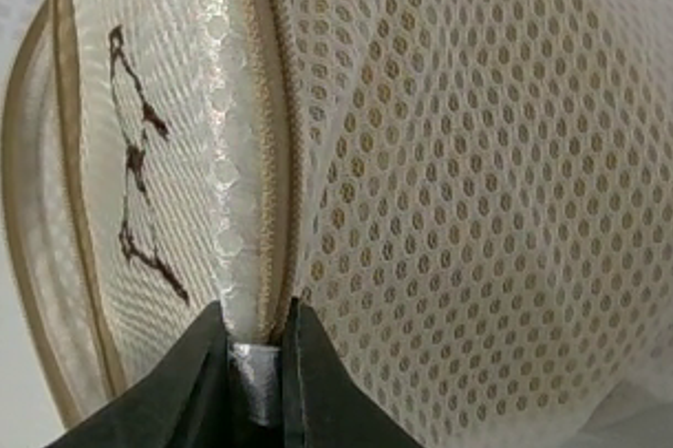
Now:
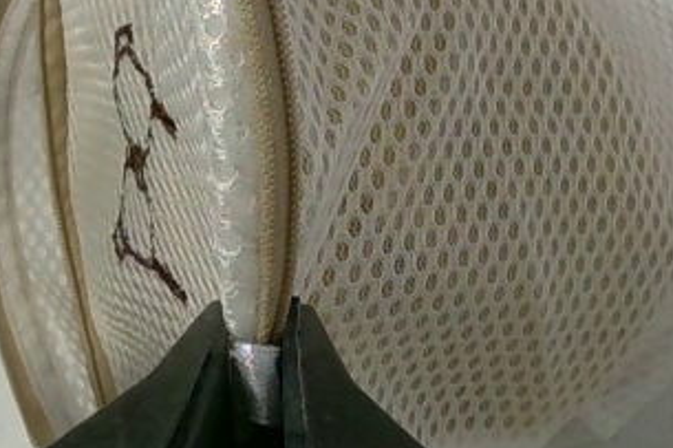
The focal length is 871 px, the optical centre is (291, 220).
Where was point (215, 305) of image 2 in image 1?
moved
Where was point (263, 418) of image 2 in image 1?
moved
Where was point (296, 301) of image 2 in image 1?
moved
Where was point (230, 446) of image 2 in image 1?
on the gripper
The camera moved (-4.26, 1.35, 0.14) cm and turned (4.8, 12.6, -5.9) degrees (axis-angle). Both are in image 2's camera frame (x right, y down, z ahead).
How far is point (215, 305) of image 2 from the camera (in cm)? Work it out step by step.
In image 1: it moved, so can't triangulate
Estimated depth ~ 13.9 cm
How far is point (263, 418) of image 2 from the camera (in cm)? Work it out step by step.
In image 1: it moved, so can't triangulate
Estimated depth ~ 12.0 cm
